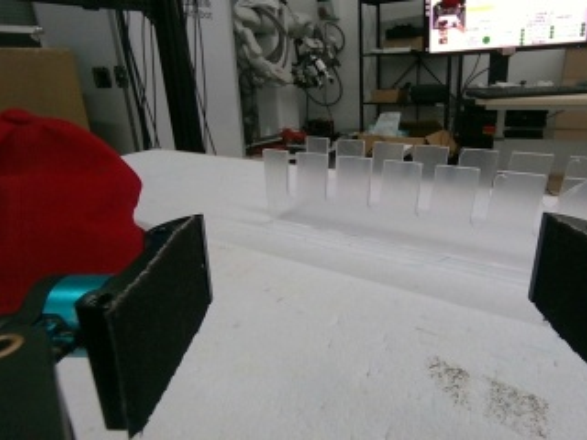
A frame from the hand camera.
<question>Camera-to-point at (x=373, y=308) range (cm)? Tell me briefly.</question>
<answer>Somewhere near 22.9 cm.</answer>
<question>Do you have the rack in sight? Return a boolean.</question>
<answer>true</answer>
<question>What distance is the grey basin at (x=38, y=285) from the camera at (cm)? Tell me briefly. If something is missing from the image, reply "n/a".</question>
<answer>n/a</answer>
